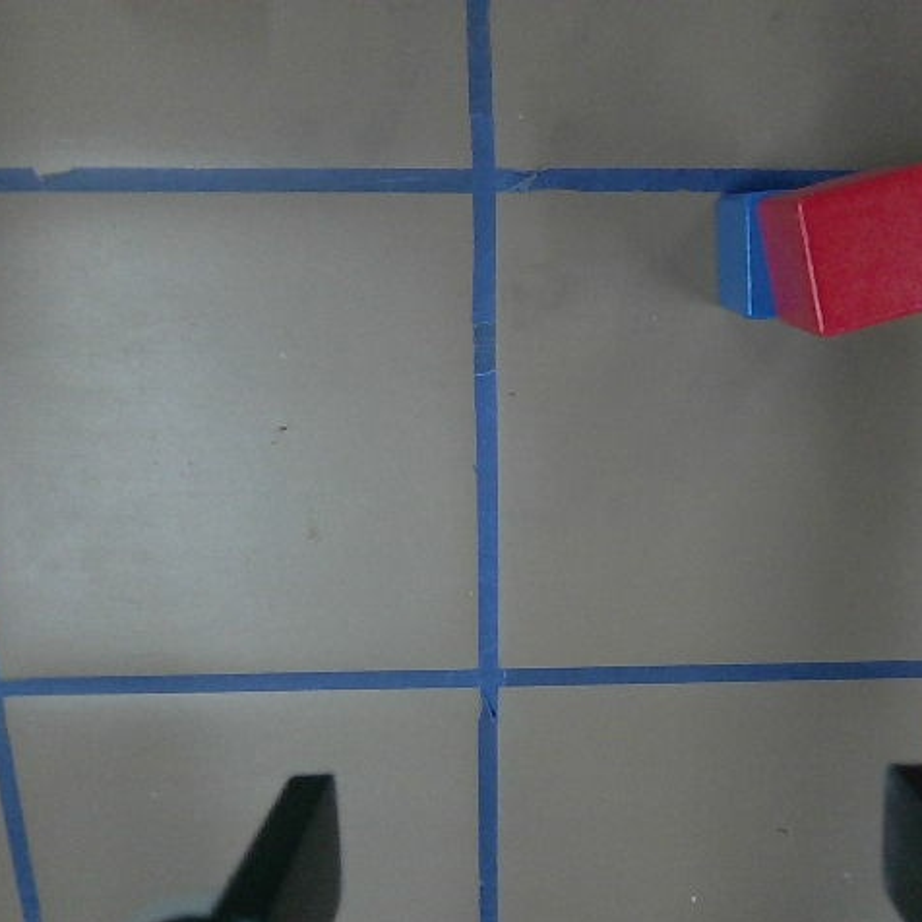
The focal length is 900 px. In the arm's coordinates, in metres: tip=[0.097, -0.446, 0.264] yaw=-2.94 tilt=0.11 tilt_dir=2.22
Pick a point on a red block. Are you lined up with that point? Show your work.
Red block: at (855, 243)
Going straight down, the gripper lands at: (540, 474)
Gap right in the picture ≈ 0.105 m
Gap up in the picture ≈ 0.101 m
Picture right, in the arm's axes = (cos(yaw), sin(yaw)) = (cos(-2.94), sin(-2.94)) = (-0.980, -0.200)
Picture up, in the arm's axes = (-sin(yaw), cos(yaw)) = (0.200, -0.980)
Move = gap right * picture right + gap up * picture up = 0.105 * (-0.980, -0.200) + 0.101 * (0.200, -0.980) = (-0.083, -0.120) m
Target = tip + move = (0.097, -0.446) + (-0.083, -0.120) = (0.014, -0.566) m
Length of the move = sqrt((-0.083)^2 + (-0.120)^2) = 0.146 m
Lined up (within 0.02 m)? 0.146 >= 0.02, so no
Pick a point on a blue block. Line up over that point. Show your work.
Blue block: at (738, 241)
Going straight down, the gripper lands at: (540, 474)
Gap right in the picture ≈ 0.080 m
Gap up in the picture ≈ 0.104 m
Picture right, in the arm's axes = (cos(yaw), sin(yaw)) = (cos(-2.94), sin(-2.94)) = (-0.980, -0.200)
Picture up, in the arm's axes = (-sin(yaw), cos(yaw)) = (0.200, -0.980)
Move = gap right * picture right + gap up * picture up = 0.080 * (-0.980, -0.200) + 0.104 * (0.200, -0.980) = (-0.058, -0.118) m
Target = tip + move = (0.097, -0.446) + (-0.058, -0.118) = (0.039, -0.564) m
Length of the move = sqrt((-0.058)^2 + (-0.118)^2) = 0.131 m
Lined up to begin with (within 0.02 m)? 0.131 >= 0.02, so no
